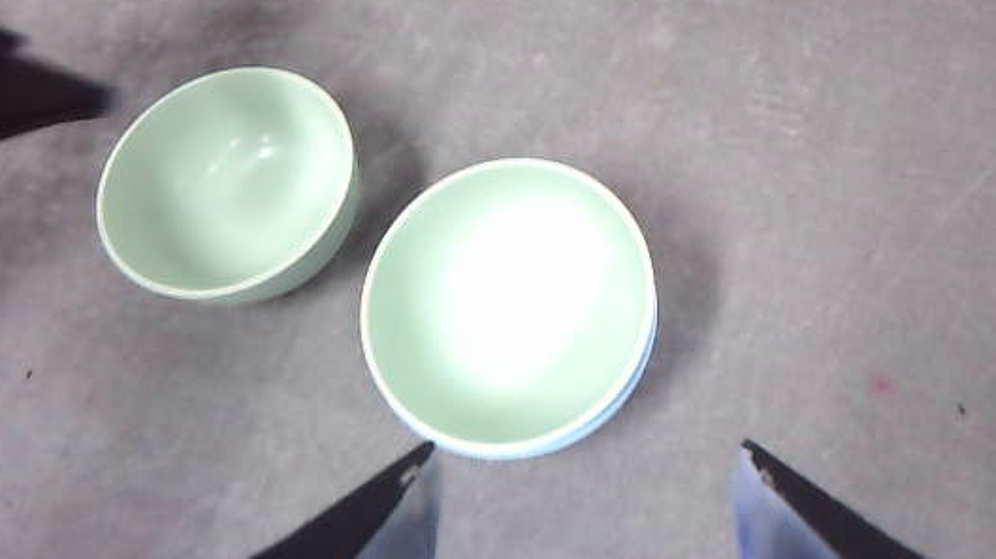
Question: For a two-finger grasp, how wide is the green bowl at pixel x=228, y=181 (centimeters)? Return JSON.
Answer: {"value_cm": 13.7}

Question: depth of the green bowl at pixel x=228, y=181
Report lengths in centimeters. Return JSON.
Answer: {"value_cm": 48.9}

